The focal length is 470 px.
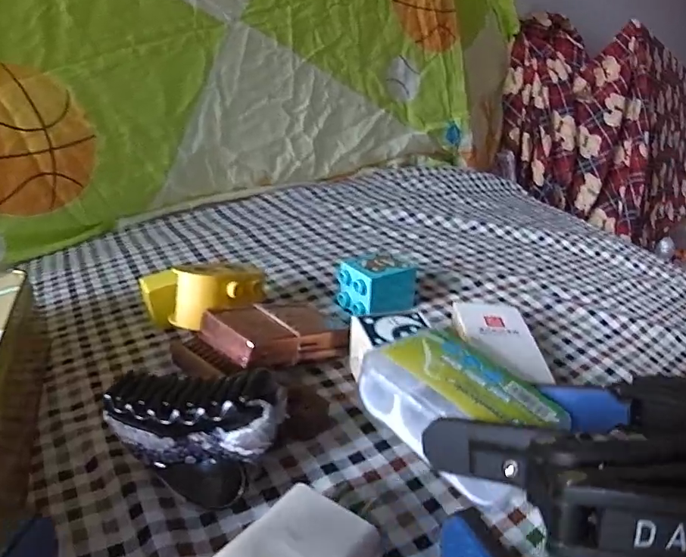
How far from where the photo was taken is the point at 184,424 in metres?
0.149

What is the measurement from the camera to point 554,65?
2.503 feet

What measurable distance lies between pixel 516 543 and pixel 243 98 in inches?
18.36

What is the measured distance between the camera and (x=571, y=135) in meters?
0.762

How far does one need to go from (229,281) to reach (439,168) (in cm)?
45.4

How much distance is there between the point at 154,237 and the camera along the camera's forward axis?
428 millimetres

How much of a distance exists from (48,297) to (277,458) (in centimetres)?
25.8

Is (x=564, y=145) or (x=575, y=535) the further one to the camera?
(x=564, y=145)

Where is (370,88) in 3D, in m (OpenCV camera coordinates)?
(0.045, -0.248, 0.570)

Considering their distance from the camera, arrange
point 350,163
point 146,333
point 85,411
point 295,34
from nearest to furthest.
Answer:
point 85,411 < point 146,333 < point 295,34 < point 350,163

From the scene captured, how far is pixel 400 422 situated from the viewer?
16.4 cm

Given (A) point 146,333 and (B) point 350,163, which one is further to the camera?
(B) point 350,163

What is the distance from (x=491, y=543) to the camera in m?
0.088

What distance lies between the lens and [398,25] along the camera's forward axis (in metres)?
0.565

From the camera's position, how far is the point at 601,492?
7.7 cm

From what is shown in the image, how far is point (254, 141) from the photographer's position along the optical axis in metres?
0.496

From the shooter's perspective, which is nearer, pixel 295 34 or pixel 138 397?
pixel 138 397

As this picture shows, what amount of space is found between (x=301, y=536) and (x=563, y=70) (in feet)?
3.038

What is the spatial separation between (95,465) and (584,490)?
0.186 m

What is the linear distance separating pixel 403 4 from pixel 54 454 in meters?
0.643

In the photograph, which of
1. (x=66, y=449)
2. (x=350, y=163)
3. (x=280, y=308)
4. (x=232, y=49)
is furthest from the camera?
(x=350, y=163)

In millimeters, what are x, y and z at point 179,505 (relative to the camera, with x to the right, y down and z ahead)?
(-62, 87, 154)

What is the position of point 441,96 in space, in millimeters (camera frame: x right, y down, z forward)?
(153, -272, 640)
